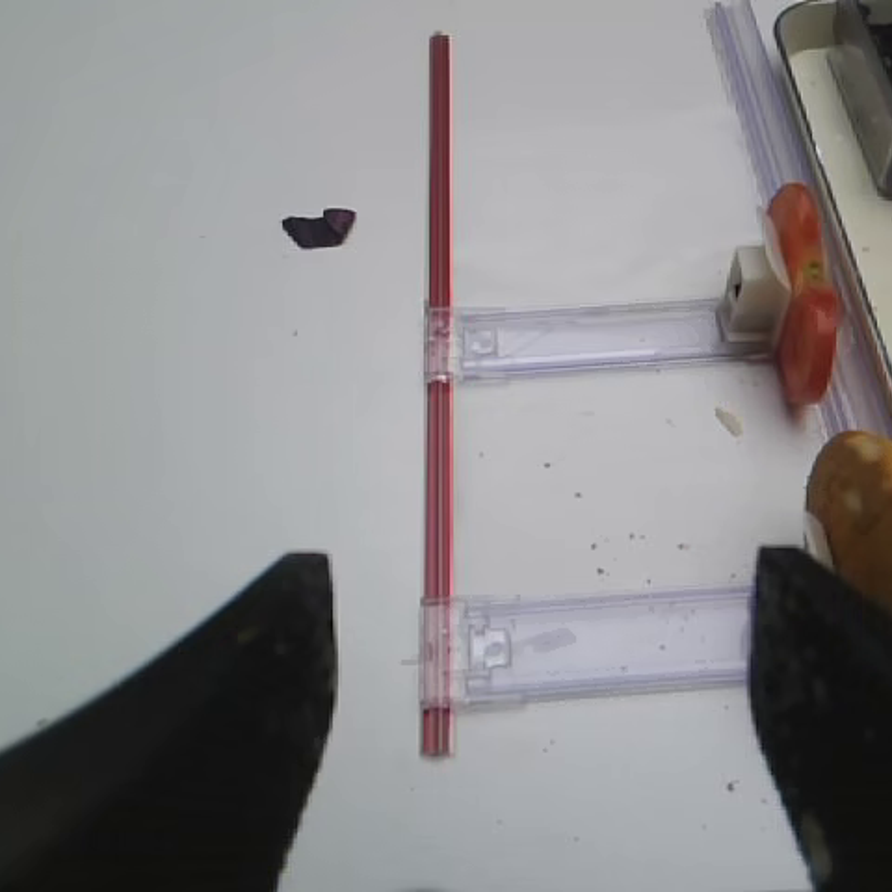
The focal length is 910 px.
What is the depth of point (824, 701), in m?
0.096
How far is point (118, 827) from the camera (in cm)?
6.0
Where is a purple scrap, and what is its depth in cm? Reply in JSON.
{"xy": [322, 227], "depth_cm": 41.2}
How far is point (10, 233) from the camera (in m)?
0.415
